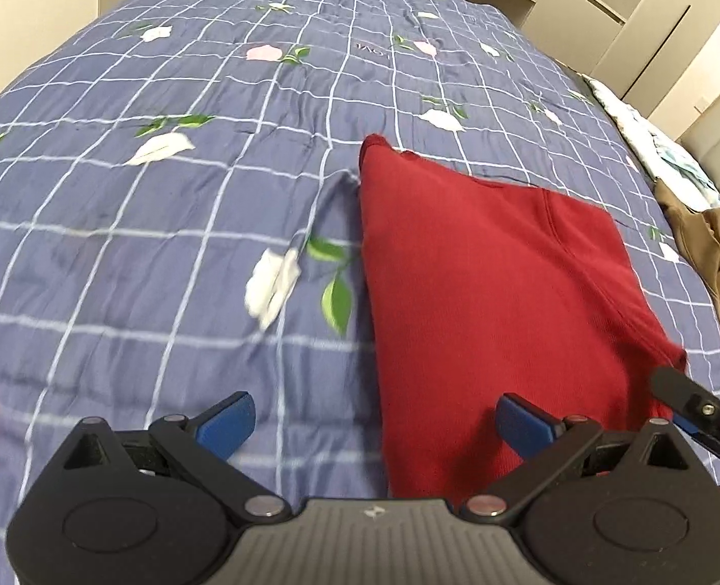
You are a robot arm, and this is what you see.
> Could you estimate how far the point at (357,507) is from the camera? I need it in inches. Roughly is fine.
Approximately 2 in.
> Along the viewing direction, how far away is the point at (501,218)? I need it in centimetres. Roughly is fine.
Roughly 25 cm from the viewpoint.
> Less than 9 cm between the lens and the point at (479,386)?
No.
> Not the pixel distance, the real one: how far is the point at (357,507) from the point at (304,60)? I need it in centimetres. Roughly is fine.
~45 cm
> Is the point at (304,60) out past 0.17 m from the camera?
Yes.
